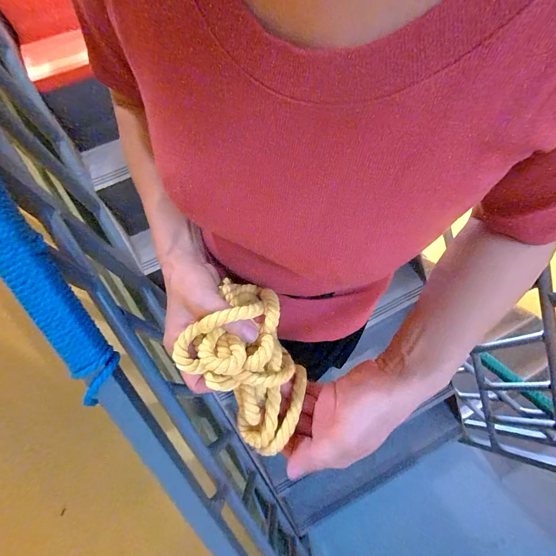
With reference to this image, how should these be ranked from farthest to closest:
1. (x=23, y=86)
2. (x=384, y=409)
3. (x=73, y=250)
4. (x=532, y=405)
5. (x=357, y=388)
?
(x=532, y=405) → (x=23, y=86) → (x=73, y=250) → (x=357, y=388) → (x=384, y=409)

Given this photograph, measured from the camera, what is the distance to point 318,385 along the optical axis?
308mm

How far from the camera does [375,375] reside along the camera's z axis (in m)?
0.26

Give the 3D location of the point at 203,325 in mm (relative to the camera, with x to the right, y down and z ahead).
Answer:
(-64, 41, 247)

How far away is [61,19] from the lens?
942 millimetres

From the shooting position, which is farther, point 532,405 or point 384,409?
point 532,405

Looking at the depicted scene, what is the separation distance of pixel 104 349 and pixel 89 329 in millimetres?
36

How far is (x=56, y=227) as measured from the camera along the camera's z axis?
0.51m

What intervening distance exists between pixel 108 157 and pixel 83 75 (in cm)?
24.4

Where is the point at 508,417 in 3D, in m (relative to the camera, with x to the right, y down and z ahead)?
(1.073, 0.648, 1.339)

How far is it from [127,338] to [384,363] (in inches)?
20.38

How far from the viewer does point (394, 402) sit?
23.4 cm

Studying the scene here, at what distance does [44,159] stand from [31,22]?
0.65 m

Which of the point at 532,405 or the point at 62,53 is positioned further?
the point at 532,405

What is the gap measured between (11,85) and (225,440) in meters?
1.13

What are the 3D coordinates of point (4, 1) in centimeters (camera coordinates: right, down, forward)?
(-79.5, -80.6, 83.7)

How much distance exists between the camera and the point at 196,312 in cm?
26.4

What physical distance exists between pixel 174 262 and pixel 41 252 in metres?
0.23

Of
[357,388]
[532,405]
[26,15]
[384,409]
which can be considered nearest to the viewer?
[384,409]

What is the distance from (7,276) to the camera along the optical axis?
0.36 metres

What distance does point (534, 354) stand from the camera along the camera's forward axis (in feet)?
3.23

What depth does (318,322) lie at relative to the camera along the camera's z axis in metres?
0.41

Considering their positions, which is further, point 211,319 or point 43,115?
point 43,115
